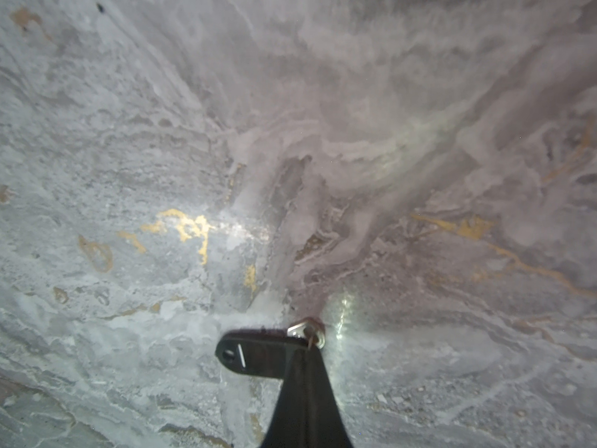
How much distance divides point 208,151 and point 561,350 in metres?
0.15

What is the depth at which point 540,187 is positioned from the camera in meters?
0.07

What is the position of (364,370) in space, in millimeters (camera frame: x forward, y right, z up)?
(113, 30, -61)

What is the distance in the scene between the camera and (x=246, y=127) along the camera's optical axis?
0.08m

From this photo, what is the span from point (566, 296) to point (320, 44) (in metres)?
0.12

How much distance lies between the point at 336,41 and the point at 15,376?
22.6cm

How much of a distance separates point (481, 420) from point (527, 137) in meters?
0.12

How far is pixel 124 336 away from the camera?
0.406ft

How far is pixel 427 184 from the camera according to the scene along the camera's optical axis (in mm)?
79

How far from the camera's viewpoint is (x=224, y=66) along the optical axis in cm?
7.3

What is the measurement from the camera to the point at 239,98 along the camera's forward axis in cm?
7.6

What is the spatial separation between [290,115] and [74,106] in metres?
0.07

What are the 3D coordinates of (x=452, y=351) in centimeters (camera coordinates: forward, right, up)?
(10.3, 6.3, -4.9)

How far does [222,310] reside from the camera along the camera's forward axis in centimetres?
11.0

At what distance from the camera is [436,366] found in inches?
4.22

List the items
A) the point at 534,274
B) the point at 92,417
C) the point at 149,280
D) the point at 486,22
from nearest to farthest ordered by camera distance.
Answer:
1. the point at 486,22
2. the point at 534,274
3. the point at 149,280
4. the point at 92,417

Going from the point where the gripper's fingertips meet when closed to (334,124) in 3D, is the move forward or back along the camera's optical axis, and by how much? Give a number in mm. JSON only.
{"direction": "back", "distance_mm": 20}

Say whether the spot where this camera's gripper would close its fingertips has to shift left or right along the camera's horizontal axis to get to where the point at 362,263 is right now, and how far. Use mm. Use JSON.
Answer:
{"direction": "right", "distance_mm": 22}

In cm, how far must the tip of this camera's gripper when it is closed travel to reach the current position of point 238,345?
3.3

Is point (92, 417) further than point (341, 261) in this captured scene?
Yes

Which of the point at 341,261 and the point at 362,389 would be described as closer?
the point at 341,261

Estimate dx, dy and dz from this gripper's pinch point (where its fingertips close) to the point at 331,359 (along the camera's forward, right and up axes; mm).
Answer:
(17, 13, -8)

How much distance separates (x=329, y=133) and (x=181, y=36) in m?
0.05

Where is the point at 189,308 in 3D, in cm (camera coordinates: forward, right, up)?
(11.2, -4.7, -3.4)

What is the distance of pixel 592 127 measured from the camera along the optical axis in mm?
67

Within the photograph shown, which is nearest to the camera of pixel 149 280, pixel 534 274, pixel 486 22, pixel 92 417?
pixel 486 22

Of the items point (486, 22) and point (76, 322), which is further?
point (76, 322)
